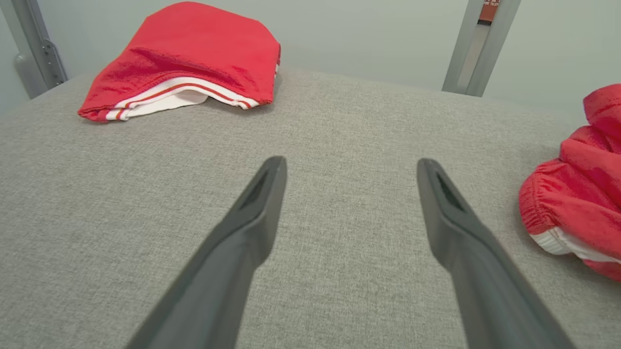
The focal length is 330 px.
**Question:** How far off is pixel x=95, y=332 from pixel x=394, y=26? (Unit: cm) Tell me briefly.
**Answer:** My estimate is 68.4 cm.

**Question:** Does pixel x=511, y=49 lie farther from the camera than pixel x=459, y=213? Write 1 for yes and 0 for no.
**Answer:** 1

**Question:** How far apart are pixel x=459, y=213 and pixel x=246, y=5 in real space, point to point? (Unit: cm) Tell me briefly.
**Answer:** roughly 73.2 cm

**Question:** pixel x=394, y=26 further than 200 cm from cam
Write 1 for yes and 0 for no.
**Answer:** 0

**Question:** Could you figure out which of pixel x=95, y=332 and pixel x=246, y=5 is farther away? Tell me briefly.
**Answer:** Pixel x=246, y=5 is further.

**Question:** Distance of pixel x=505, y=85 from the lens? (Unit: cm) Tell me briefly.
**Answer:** The depth is 68.7 cm.

